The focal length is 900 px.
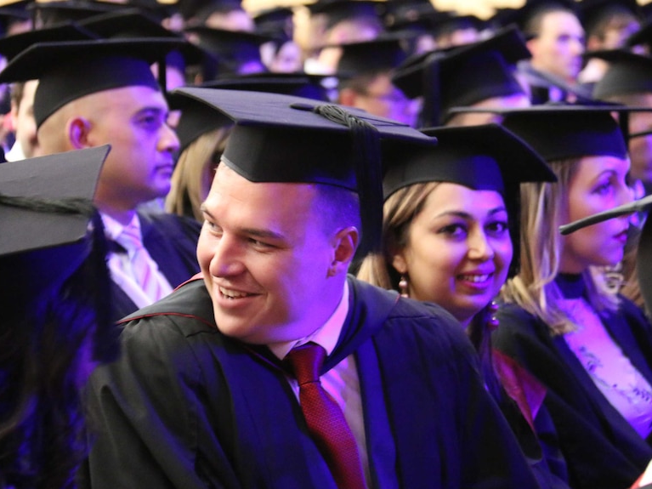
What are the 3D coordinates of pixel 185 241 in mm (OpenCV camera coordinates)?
(-521, -13, 3344)

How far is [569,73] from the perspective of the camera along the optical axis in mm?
7291

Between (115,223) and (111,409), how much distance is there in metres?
1.39

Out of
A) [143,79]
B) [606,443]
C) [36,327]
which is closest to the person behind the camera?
[36,327]

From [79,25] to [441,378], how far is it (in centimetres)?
265

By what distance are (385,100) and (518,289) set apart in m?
3.12

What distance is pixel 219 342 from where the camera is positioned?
1904 millimetres

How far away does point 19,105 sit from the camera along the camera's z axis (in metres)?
3.51

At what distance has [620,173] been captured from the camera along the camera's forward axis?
3.15 m

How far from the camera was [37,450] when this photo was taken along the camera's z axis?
133 cm

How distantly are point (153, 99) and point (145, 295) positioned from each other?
72 cm

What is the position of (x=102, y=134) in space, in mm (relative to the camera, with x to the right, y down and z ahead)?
(-772, -379, 3105)

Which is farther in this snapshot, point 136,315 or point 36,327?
point 136,315

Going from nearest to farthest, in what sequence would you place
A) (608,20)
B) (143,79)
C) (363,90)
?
(143,79) < (363,90) < (608,20)

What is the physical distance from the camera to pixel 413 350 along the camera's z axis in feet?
6.99

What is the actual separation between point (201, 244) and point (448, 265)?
33.2 inches

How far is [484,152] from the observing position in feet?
8.49

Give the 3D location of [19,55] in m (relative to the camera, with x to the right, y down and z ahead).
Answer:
(-1.05, -0.64, 3.07)

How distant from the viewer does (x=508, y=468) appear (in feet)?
6.97

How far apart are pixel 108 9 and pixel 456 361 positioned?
12.1ft

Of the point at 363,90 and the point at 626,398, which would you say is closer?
the point at 626,398

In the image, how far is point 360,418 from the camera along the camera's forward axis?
2011 mm

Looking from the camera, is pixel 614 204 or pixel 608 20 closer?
pixel 614 204
